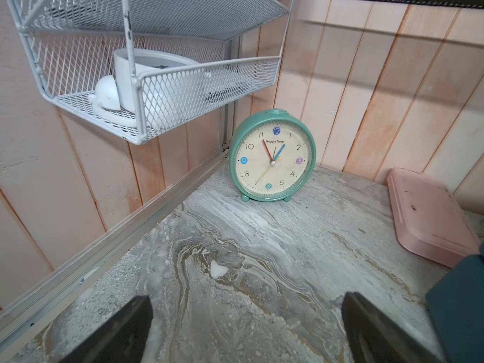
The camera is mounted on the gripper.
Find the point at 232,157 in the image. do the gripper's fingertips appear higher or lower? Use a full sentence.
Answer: In the image, the gripper's fingertips appear lower than the point at 232,157.
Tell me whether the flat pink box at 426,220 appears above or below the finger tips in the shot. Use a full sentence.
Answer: In the shot, the flat pink box at 426,220 is above the finger tips.
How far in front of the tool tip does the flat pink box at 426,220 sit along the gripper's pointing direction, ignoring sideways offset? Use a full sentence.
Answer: Looking down the gripper's axis, the fingertips are behind the flat pink box at 426,220 by 16.3 centimetres.
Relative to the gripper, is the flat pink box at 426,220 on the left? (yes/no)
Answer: No
